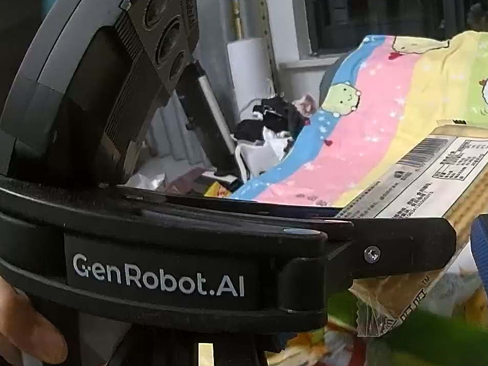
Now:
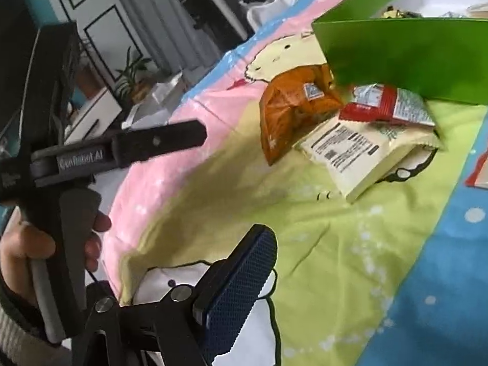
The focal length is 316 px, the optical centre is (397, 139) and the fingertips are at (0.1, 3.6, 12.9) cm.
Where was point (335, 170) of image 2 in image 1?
out of view
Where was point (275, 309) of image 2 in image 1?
out of view
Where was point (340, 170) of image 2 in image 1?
out of view
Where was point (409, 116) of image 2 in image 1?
out of view
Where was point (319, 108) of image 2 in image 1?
[290, 343]
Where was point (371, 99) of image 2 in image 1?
[340, 362]
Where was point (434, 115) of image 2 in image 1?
out of view
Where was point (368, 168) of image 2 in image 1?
out of view
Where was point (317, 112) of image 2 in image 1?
[288, 344]
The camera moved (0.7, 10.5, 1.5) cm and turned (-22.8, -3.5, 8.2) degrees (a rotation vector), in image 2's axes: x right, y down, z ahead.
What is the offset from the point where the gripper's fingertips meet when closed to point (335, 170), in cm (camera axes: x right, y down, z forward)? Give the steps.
In image 1: out of view, so can't triangulate
Depth by eye ~ 20.2 cm
Right of the camera = (x - centre x) * depth / focal length = (335 - 397) * 20.2 / 316 = -4.0 cm
Down from the camera = (y - centre y) * depth / focal length = (170 - 139) * 20.2 / 316 = 2.0 cm
Offset = (right, down, depth) - fingertips = (-4.0, 2.0, 20.2) - (0.1, 3.6, 12.9) = (-4.1, -1.6, 7.3) cm
Between the fingers? no
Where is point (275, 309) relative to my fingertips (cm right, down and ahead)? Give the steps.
In image 1: out of view, so can't triangulate
Depth by eye ~ 14.9 cm
Right of the camera ~ -6.9 cm
Down from the camera ~ 9.6 cm
Offset = (right, down, depth) - fingertips = (-6.9, 9.6, 14.9) - (0.1, 3.6, 12.9) = (-7.0, 6.0, 2.0) cm
Between the fingers? no
